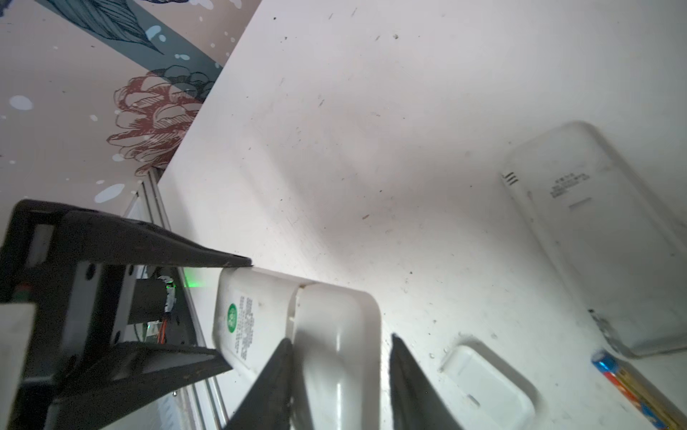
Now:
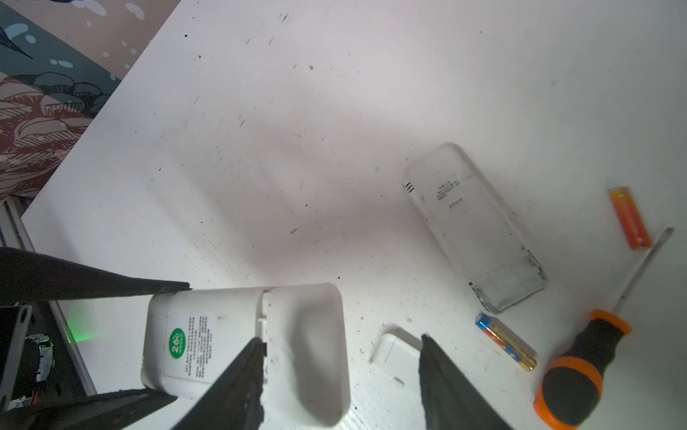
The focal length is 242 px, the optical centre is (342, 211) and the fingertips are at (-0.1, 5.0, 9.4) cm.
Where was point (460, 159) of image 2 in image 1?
[595, 144]
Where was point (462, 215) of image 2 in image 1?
[590, 221]
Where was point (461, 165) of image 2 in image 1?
[595, 152]
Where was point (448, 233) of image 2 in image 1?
[562, 241]
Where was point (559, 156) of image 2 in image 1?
out of view
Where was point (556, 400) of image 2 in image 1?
out of view
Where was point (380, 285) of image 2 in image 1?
[460, 289]
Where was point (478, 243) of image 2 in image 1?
[612, 261]
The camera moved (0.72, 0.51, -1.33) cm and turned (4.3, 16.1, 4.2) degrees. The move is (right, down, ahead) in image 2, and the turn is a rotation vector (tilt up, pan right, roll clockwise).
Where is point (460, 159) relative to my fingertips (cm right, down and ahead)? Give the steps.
Match in image 1: (595, 144)
Lens distortion: small
Corrected for the turn = (595, 144) rotated by (-4.3, -16.1, -4.2) degrees = (477, 162)
Parallax in x = 477 - 460 = 17 px
Pixels from centre = 477 - 342 = 135 px
Depth = (focal length · move right - pixels from centre · move ahead) / parallax = (242 · 0.72 - 135 · (-1.33)) / 17 = (174.24 - (-179.55)) / 17 = 353.79 / 17 = 20.8 cm
Right of the camera ≈ 10.2 cm
Down from the camera ≈ -4.1 cm
Offset = (right, down, depth) - fingertips = (10.2, -4.1, 20.8) - (-0.1, 5.0, 9.4) = (10.3, -9.1, 11.4) cm
Between the fingers? no
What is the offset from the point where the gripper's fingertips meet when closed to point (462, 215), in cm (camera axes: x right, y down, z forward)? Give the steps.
Match in image 1: (590, 221)
Lens distortion: small
Corrected for the turn = (590, 221) rotated by (-4.3, -16.1, -4.2) degrees = (481, 223)
Parallax in x = 481 - 462 = 19 px
Pixels from centre = 481 - 342 = 139 px
Depth = (focal length · move right - pixels from centre · move ahead) / parallax = (242 · 0.72 - 139 · (-1.33)) / 19 = (174.24 - (-184.87)) / 19 = 359.11 / 19 = 18.9 cm
Right of the camera = (x - centre x) · depth / focal length = (462 - 342) · 18.9 / 242 = 9.4 cm
Down from the camera = (y - centre y) · depth / focal length = (215 - 211) · 18.9 / 242 = 0.3 cm
Offset = (right, down, depth) - fingertips = (9.4, 0.3, 18.9) - (-0.1, 5.0, 9.4) = (9.5, -4.7, 9.5) cm
Between the fingers? no
